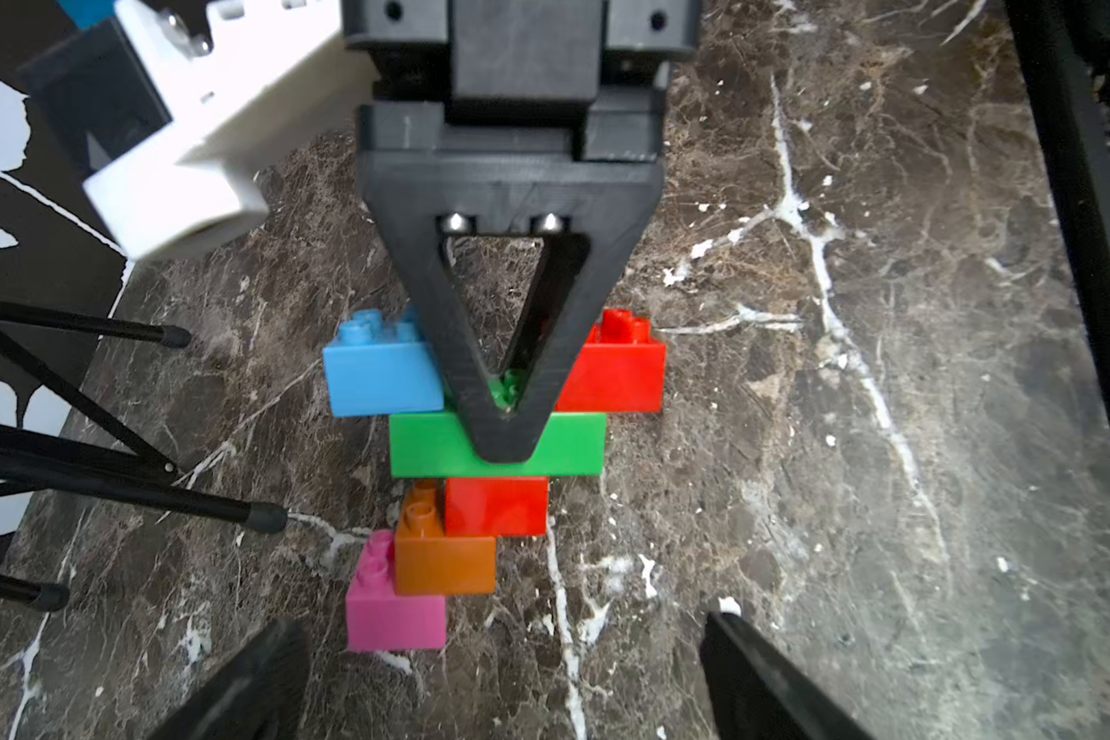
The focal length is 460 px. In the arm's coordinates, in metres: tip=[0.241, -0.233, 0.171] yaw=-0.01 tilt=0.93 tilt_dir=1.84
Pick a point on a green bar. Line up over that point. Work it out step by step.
Green bar: at (429, 441)
Where the gripper would land: (609, 606)
Error right in the image ≈ -0.026 m
Error up in the image ≈ 0.045 m
Image right, in the arm's axes = (cos(yaw), sin(yaw)) = (cos(-0.01), sin(-0.01)) = (1.000, -0.010)
Image up, in the arm's axes = (-sin(yaw), cos(yaw)) = (0.010, 1.000)
Move = error right × image right + error up × image up = -0.026 × (1.000, -0.010) + 0.045 × (0.010, 1.000) = (-0.026, 0.045) m
New position = tip + move = (0.241, -0.233) + (-0.026, 0.045) = (0.215, -0.188) m
Length of the move = √((-0.026)² + 0.045²) = 0.052 m
Lined up already (within 0.02 m)? 0.052 ≥ 0.02, so no
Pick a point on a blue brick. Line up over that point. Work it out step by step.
Blue brick: at (383, 375)
Where the gripper would land: (609, 606)
Error right in the image ≈ -0.033 m
Error up in the image ≈ 0.059 m
Image right, in the arm's axes = (cos(yaw), sin(yaw)) = (cos(-0.01), sin(-0.01)) = (1.000, -0.010)
Image up, in the arm's axes = (-sin(yaw), cos(yaw)) = (0.010, 1.000)
Move = error right × image right + error up × image up = -0.033 × (1.000, -0.010) + 0.059 × (0.010, 1.000) = (-0.032, 0.059) m
New position = tip + move = (0.241, -0.233) + (-0.032, 0.059) = (0.209, -0.174) m
Length of the move = √((-0.032)² + 0.059²) = 0.067 m
Lined up already (within 0.02 m)? 0.067 ≥ 0.02, so no
